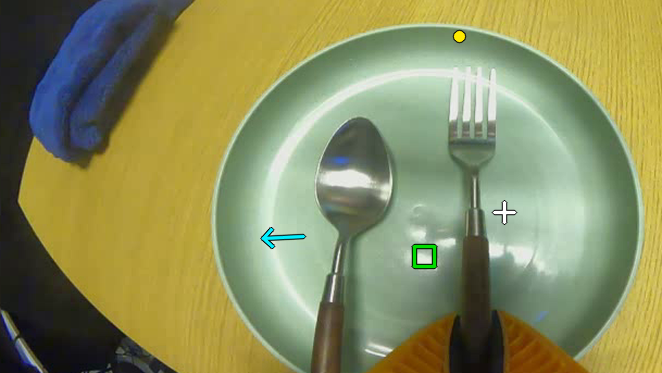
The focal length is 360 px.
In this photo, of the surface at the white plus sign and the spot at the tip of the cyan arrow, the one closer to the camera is the surface at the white plus sign.
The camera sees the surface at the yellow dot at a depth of 17.5 centimetres.
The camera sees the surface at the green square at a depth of 16.4 centimetres.
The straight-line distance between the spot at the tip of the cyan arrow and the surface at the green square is 8.4 centimetres.
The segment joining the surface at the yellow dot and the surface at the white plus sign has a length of 11.6 centimetres.
